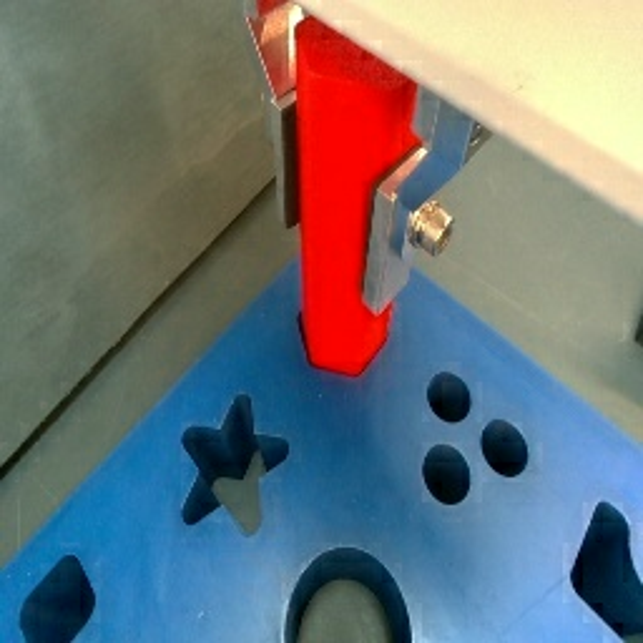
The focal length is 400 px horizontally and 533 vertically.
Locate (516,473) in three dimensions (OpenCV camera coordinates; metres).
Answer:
(0.084, 0.047, 0.162)

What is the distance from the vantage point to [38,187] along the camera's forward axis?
0.221 meters

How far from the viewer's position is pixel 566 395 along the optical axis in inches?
6.62

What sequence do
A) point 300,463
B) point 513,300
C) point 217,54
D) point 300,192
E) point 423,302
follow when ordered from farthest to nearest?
point 217,54
point 513,300
point 423,302
point 300,463
point 300,192

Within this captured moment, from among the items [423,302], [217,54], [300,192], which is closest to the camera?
[300,192]

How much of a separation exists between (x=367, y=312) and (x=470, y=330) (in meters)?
0.059

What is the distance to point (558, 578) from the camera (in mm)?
138

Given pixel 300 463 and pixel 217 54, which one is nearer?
pixel 300 463

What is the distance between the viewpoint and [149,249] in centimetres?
25.5

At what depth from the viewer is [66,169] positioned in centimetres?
22.8

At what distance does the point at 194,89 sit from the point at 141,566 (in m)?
0.228

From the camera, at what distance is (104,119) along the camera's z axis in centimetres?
23.9

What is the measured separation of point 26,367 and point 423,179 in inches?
8.85

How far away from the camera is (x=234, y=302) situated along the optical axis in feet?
0.859

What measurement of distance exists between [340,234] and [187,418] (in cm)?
9.2

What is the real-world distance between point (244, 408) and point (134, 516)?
0.055 m

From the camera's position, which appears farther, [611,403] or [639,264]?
[639,264]

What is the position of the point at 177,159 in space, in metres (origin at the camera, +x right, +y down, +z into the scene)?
(-0.092, -0.084, 0.264)

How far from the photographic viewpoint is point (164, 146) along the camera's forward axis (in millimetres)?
260

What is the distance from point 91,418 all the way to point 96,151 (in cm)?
12.0

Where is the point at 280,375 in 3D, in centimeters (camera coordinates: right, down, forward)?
(-1.5, 1.7, 17.8)

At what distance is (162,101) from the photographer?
0.258m

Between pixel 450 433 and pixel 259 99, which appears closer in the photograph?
pixel 450 433
